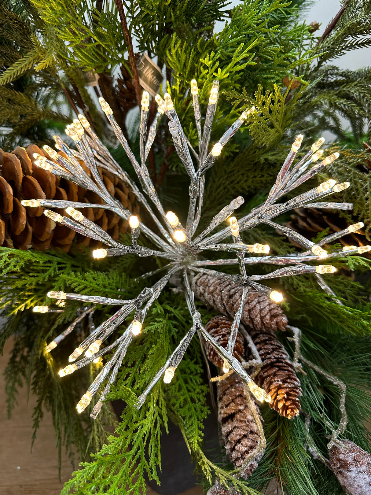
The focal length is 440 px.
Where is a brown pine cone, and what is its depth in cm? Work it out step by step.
Pixel: (237, 423)
Opposite edges: (228, 376), (247, 477)
Apparent size = √((247 - 228)² + (477 - 376)²) = 103 px
Actual size ≈ 8.8 cm
Depth = focal length × actual size / apparent size = 440 × 8.8 / 103 = 37.6 cm
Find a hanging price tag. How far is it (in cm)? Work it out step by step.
Pixel: (149, 75)
Opposite edges: (142, 53), (156, 94)
Apparent size = √((156 - 142)² + (94 - 53)²) = 43 px
Actual size ≈ 4.1 cm
Depth = focal length × actual size / apparent size = 440 × 4.1 / 43 = 42.0 cm
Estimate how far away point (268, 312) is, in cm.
38.4
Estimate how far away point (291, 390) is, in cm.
36.4
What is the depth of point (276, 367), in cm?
38.2
